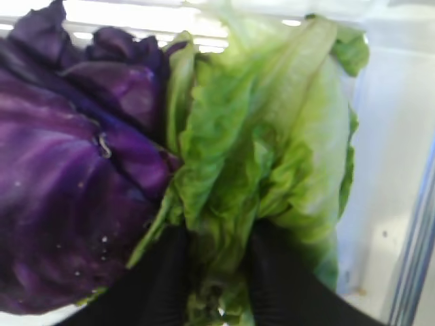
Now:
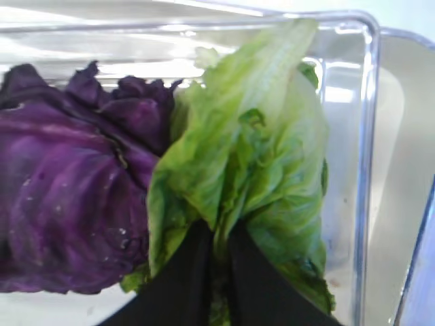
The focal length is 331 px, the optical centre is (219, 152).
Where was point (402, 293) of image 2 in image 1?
out of view
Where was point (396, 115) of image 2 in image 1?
out of view
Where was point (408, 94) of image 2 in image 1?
out of view
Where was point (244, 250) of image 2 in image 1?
on the gripper
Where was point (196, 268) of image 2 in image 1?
on the gripper
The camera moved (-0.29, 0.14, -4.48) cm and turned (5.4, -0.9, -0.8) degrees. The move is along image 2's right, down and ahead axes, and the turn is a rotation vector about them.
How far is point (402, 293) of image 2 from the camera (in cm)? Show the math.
Same point in image 1: out of view, so can't triangulate
Depth by eye ≈ 17.8 cm
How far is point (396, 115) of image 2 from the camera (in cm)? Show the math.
Same point in image 1: out of view, so can't triangulate
Depth by eye ≈ 16.3 cm
